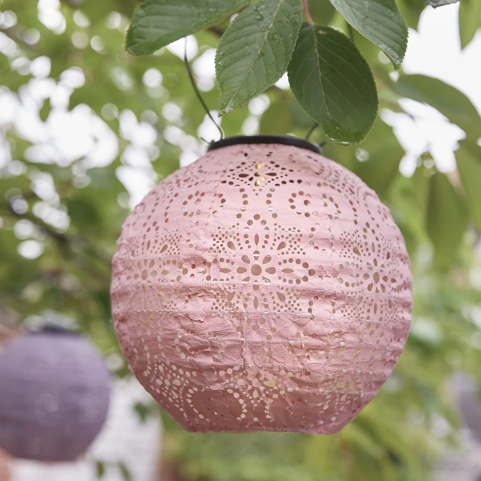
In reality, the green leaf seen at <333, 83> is 0.058 meters wide.
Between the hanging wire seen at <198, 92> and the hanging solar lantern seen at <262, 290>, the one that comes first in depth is the hanging solar lantern.
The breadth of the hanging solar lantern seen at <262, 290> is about 0.230 meters.
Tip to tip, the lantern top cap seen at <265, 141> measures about 0.095 meters.
